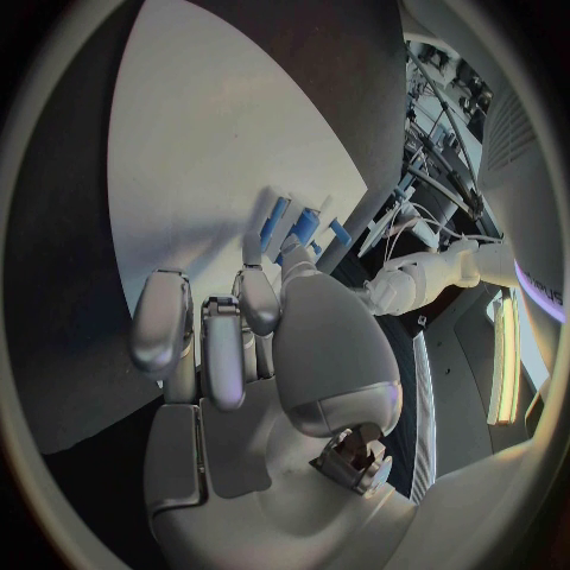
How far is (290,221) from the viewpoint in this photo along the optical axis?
5.82 inches

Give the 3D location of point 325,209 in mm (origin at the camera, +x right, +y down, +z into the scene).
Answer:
(67, -88, 220)

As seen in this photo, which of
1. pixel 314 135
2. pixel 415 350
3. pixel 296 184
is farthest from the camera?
pixel 415 350

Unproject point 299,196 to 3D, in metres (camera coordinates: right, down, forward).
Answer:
(0.021, -0.075, 0.160)

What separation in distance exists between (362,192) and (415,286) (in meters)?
0.222

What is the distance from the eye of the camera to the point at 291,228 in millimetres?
154

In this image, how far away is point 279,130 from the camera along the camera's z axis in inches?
3.56

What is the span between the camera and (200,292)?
0.152m

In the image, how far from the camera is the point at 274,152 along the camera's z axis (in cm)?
10.2

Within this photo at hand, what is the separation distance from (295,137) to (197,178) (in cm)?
7.6

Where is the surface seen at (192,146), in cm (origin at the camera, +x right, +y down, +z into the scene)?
(-4.6, -5.8, 6.4)

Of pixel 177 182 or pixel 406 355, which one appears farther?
pixel 406 355

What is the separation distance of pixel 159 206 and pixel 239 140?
0.184 ft

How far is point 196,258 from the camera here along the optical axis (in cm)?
12.0

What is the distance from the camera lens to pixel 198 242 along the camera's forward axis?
112 mm

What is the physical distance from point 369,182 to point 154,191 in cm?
36.8

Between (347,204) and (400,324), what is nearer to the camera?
(347,204)

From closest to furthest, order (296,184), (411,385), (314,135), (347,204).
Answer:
(314,135), (296,184), (347,204), (411,385)

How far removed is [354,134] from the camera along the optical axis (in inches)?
5.70

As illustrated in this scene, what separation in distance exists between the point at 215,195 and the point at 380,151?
0.298 meters

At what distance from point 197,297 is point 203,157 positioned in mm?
115

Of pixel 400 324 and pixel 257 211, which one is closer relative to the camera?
pixel 257 211

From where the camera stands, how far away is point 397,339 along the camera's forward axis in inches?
69.84
